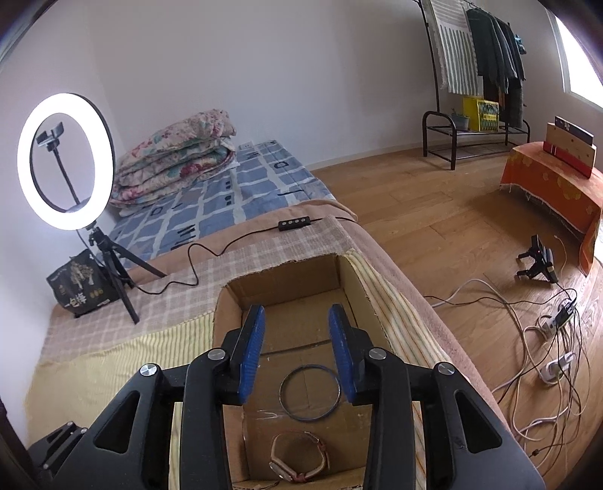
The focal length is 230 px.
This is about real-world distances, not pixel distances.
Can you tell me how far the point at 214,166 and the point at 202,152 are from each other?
0.303ft

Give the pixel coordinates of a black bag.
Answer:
(81,283)

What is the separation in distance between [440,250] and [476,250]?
0.163 meters

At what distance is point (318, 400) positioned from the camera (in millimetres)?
213

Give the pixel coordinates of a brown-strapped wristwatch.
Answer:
(298,462)

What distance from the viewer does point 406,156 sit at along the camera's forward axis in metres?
1.550

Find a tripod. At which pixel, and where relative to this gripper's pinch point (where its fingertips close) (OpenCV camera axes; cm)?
(112, 259), offset (-37.2, -2.0, 22.8)

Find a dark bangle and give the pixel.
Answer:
(310, 393)

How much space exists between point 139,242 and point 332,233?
25.76 inches

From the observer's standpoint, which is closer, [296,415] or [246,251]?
[296,415]

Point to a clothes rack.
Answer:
(479, 57)

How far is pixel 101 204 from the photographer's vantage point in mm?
286

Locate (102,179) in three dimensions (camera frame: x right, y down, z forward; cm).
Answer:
(-30.8, -11.2, 25.9)

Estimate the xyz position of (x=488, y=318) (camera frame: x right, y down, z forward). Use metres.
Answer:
(0.584, 0.207, 0.504)

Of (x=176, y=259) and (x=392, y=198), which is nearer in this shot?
(x=176, y=259)

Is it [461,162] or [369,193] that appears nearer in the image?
[369,193]

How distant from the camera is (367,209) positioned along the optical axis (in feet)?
3.579

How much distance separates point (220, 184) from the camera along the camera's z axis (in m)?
0.906

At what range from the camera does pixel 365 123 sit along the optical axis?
149.4 cm

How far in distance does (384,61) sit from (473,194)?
1151mm

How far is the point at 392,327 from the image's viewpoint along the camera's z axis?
10.32 inches

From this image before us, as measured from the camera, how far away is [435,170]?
4.221 ft
